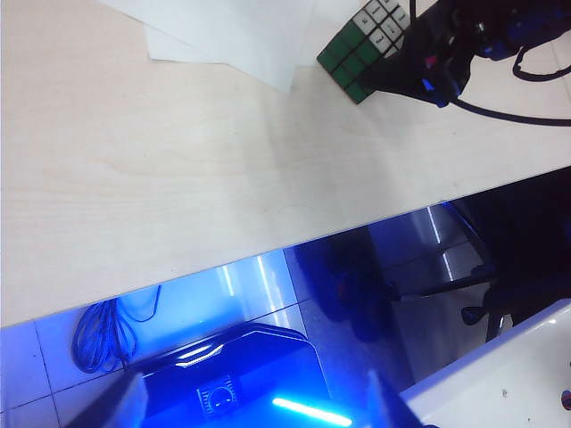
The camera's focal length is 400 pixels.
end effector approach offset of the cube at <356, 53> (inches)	12
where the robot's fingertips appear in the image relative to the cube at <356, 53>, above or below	below
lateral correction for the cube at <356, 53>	right
